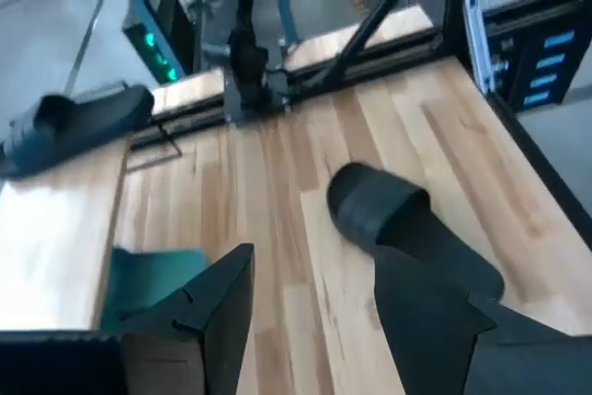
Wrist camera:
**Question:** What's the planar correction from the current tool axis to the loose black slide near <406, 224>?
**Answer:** right: 13.3 cm, down: 12.0 cm

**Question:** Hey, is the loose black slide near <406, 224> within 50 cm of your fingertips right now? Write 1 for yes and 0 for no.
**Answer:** 1

